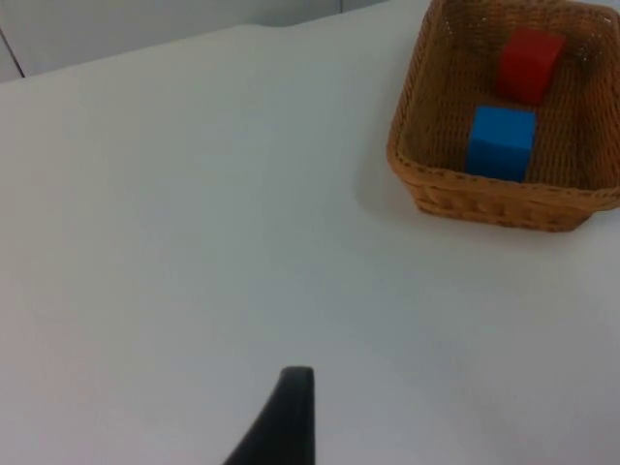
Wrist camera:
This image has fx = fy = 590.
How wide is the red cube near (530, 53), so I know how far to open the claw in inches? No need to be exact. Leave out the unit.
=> 2
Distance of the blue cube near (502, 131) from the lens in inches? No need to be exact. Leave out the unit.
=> 19
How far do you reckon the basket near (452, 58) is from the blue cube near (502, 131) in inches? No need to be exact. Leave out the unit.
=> 7
